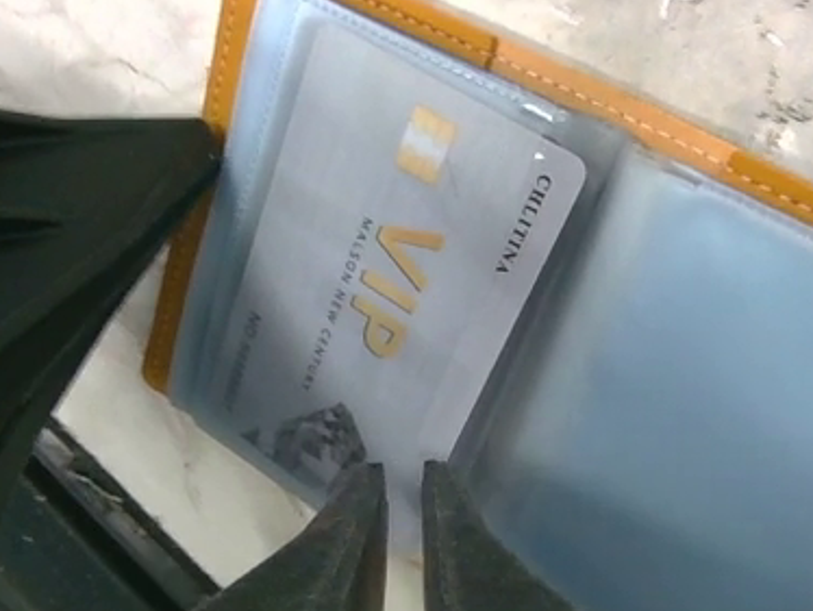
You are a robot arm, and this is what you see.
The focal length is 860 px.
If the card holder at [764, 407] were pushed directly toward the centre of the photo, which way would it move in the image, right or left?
Left.
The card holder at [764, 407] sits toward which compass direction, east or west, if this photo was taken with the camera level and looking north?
East.
